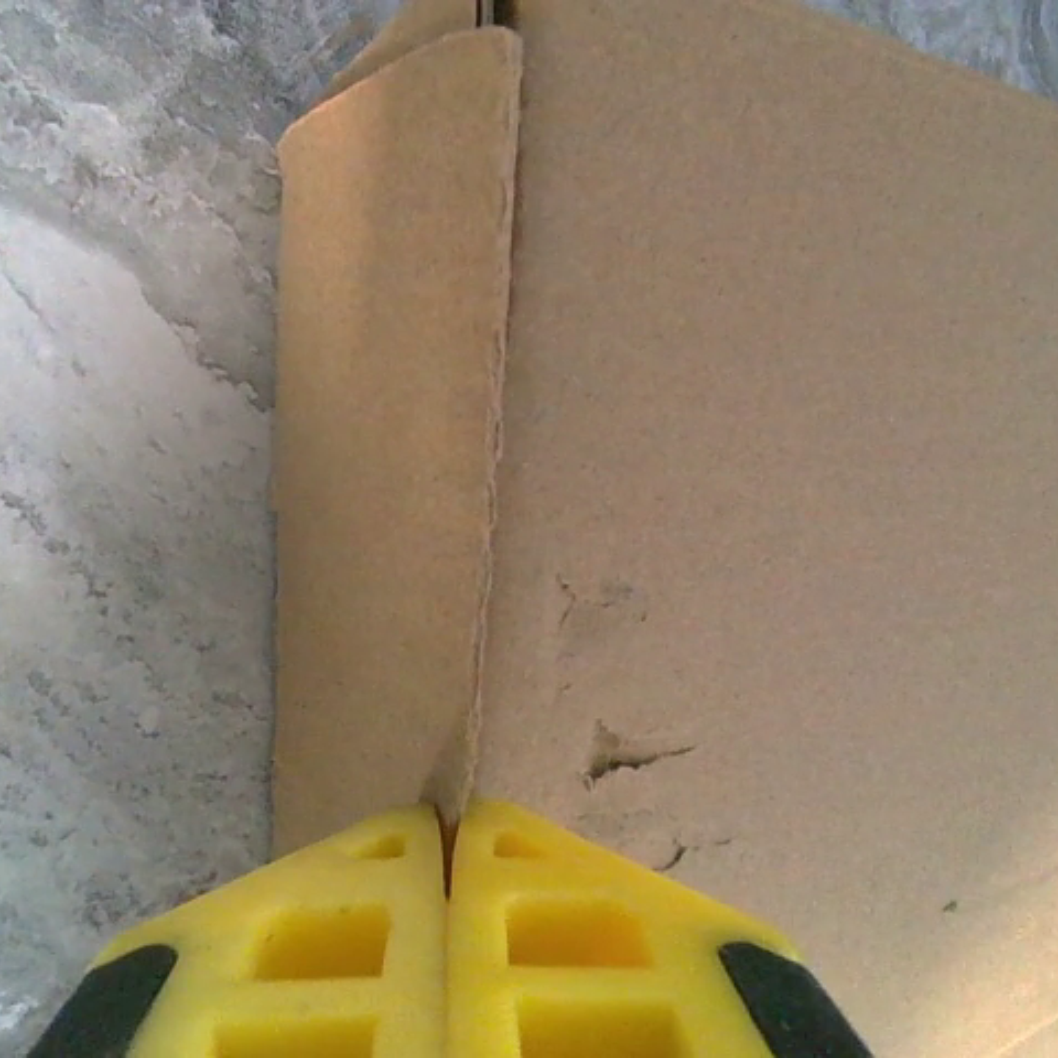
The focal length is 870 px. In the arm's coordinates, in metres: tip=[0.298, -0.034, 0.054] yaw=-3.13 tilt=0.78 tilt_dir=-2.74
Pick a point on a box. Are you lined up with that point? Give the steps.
Box: at (697, 419)
Where the gripper would land if it went straight down: (313, 781)
Gap right in the picture: about 0.026 m
Gap up in the picture: about 0.047 m
Picture right, in the arm's axes = (cos(yaw), sin(yaw)) = (cos(-3.13), sin(-3.13)) = (-1.000, -0.012)
Picture up, in the arm's axes = (-sin(yaw), cos(yaw)) = (0.012, -1.000)
Move = gap right * picture right + gap up * picture up = 0.026 * (-1.000, -0.012) + 0.047 * (0.012, -1.000) = (-0.025, -0.047) m
Target = tip + move = (0.298, -0.034) + (-0.025, -0.047) = (0.273, -0.081) m
Distance to move = sqrt((-0.025)^2 + (-0.047)^2) = 0.053 m
Lined up (within 0.02 m)? 0.053 >= 0.02, so no
